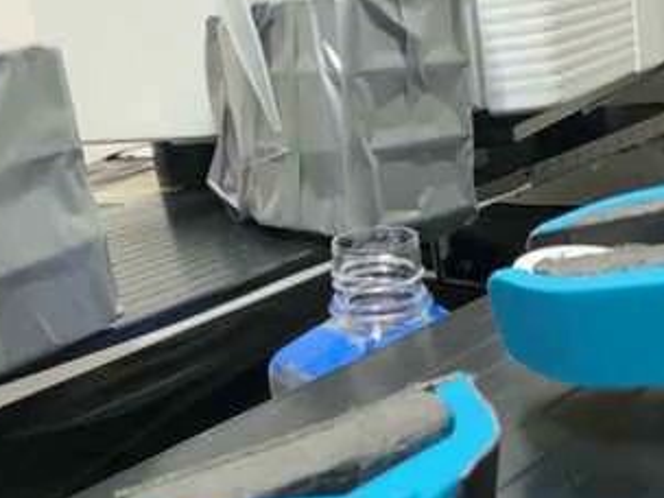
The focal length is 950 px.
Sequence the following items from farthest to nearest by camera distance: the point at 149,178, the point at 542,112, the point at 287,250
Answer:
1. the point at 149,178
2. the point at 542,112
3. the point at 287,250

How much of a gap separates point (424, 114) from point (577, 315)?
0.27 meters

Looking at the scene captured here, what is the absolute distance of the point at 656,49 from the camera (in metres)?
0.61

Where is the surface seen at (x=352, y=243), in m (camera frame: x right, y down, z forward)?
(0.008, -0.002, 0.344)

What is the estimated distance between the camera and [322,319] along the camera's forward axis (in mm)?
461

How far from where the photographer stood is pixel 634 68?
1.917 ft

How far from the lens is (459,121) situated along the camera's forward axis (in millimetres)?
473

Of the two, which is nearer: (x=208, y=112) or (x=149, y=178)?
(x=208, y=112)

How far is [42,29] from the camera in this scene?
667 mm

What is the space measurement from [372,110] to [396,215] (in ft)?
0.17

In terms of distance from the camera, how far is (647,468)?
0.720ft

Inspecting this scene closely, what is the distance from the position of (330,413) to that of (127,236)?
0.998 feet

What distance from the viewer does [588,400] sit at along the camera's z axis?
0.26m

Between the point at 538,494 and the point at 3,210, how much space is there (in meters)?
0.22

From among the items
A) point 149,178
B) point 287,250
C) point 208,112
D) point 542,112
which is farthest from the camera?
point 149,178

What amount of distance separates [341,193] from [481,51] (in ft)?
0.39

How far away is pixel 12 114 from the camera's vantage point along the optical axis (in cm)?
34.8

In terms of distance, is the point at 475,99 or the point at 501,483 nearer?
the point at 501,483

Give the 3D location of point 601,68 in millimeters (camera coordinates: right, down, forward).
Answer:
(153, -102, 543)

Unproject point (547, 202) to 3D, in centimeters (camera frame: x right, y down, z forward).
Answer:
(17.7, -3.9, 78.1)

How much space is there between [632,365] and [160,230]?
1.289ft

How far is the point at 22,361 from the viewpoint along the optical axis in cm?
35.6

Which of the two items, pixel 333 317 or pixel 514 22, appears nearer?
pixel 333 317
